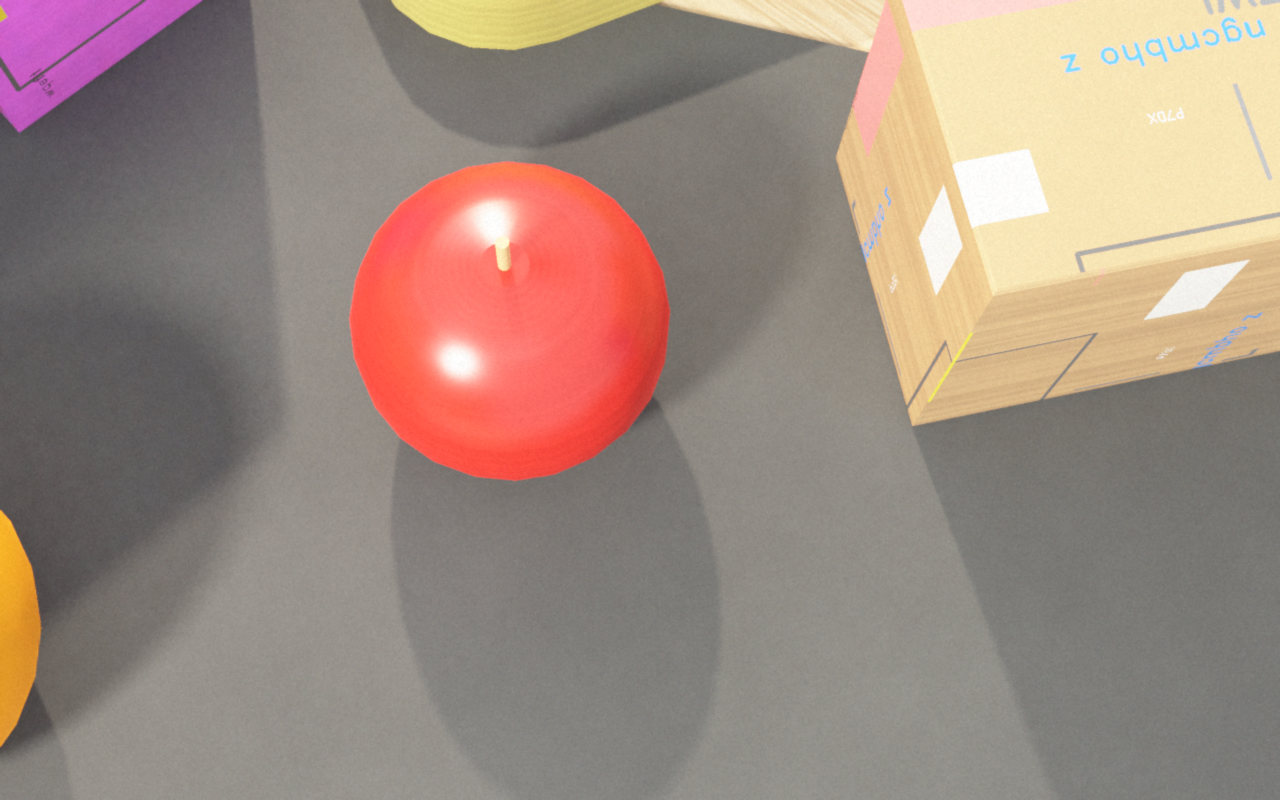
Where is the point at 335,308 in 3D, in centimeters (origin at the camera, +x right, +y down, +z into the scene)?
(-6.8, -2.0, 36.8)

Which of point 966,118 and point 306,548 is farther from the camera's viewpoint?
point 306,548

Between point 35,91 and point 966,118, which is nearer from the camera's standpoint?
point 966,118

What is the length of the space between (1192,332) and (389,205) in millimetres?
177

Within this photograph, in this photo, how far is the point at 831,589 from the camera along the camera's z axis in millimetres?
352

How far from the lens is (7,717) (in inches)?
12.00

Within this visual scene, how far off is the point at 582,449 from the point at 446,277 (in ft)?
0.14

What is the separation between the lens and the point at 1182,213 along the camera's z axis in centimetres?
29.7

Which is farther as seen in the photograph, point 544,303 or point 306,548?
point 306,548

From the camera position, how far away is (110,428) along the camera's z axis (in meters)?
0.36

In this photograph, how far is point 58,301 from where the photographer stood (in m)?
0.37

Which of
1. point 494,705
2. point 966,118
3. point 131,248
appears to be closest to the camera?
point 966,118

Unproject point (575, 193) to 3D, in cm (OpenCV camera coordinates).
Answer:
(-1.3, -4.0, 32.2)

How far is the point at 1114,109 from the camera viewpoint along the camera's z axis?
0.30 meters

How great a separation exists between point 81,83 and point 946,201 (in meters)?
0.20

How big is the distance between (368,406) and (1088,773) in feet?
0.56

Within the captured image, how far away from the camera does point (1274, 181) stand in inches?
11.78

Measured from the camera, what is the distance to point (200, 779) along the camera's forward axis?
1.100 feet

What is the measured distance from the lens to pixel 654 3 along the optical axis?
1.297 feet

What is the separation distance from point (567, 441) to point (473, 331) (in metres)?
0.03

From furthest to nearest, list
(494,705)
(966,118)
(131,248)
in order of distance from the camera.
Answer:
(131,248)
(494,705)
(966,118)

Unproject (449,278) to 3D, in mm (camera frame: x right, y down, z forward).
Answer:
(-36, -23, 309)

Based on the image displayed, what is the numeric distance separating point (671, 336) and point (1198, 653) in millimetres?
131
